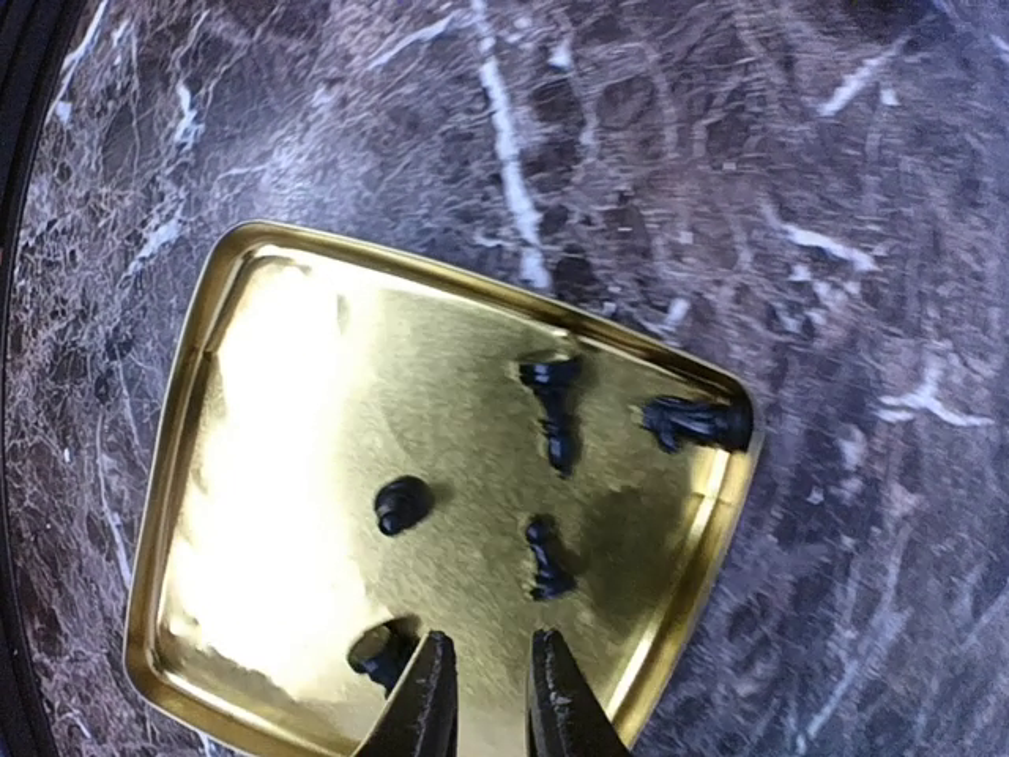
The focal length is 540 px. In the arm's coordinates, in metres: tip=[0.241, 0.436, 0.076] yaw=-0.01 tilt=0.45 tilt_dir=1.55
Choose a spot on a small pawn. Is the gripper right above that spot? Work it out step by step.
Small pawn: pixel (555, 582)
Where the gripper would land: (490, 552)
Gap right in the image ≈ 0.018 m
Gap up in the image ≈ -0.008 m
Image right, in the arm's axes = (cos(yaw), sin(yaw)) = (cos(-0.01), sin(-0.01)) = (1.000, -0.010)
Image up, in the arm's axes = (-sin(yaw), cos(yaw)) = (0.010, 1.000)
Move = gap right · image right + gap up · image up = 0.018 · (1.000, -0.010) + (-0.008) · (0.010, 1.000) = (0.018, -0.008) m
Goal = tip + move = (0.241, 0.436) + (0.018, -0.008) = (0.259, 0.428) m
Length of the move = √(0.018² + (-0.008)²) = 0.01970 m
Lined up (within 0.02 m)? 0.01970 < 0.02, so yes
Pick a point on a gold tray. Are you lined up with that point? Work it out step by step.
Gold tray: pixel (344, 366)
Where the gripper would land: (490, 552)
Gap right in the image ≈ -0.045 m
Gap up in the image ≈ 0.056 m
Image right, in the arm's axes = (cos(yaw), sin(yaw)) = (cos(-0.01), sin(-0.01)) = (1.000, -0.010)
Image up, in the arm's axes = (-sin(yaw), cos(yaw)) = (0.010, 1.000)
Move = gap right · image right + gap up · image up = -0.045 · (1.000, -0.010) + 0.056 · (0.010, 1.000) = (-0.044, 0.056) m
Goal = tip + move = (0.241, 0.436) + (-0.044, 0.056) = (0.197, 0.492) m
Length of the move = √((-0.044)² + 0.056²) = 0.071 m
Lined up (within 0.02 m)? 0.071 ≥ 0.02, so no
